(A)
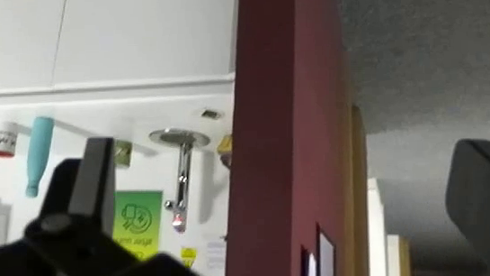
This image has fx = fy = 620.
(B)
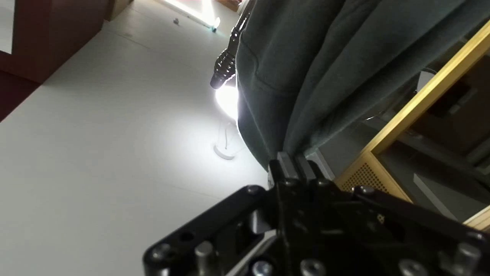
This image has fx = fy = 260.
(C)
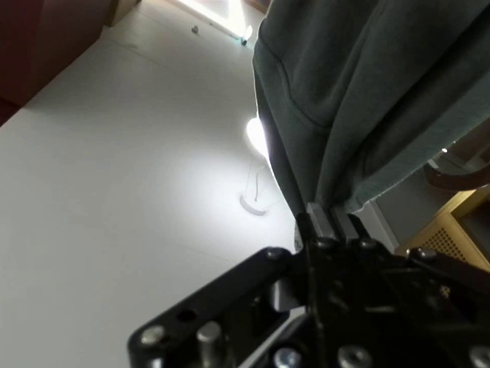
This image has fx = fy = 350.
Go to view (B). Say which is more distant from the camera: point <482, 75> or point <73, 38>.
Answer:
Of point <482, 75> and point <73, 38>, the more distant from the viewpoint is point <482, 75>.
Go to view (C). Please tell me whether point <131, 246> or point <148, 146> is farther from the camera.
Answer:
Comparing how far point <131, 246> and point <148, 146> are from the camera, the farther is point <148, 146>.
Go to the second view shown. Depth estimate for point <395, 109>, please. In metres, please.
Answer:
The camera sees point <395, 109> at a depth of 5.98 meters.
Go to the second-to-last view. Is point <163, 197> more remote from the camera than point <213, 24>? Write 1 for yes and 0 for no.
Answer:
0
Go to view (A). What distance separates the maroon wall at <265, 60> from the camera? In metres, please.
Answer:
The range from the camera to the maroon wall at <265, 60> is 1.74 meters.
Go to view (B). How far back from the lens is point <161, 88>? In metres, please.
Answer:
The z-distance from the camera to point <161, 88> is 2.56 meters.
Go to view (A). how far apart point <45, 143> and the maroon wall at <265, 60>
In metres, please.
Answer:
The straight-line distance between point <45, 143> and the maroon wall at <265, 60> is 0.90 meters.
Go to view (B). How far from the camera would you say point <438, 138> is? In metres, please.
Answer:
Point <438, 138> sits 6.25 meters from the camera.
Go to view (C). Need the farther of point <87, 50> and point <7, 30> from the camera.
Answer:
Out of point <87, 50> and point <7, 30>, the one further from the camera is point <87, 50>.
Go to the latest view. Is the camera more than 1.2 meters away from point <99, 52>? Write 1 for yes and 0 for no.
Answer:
1
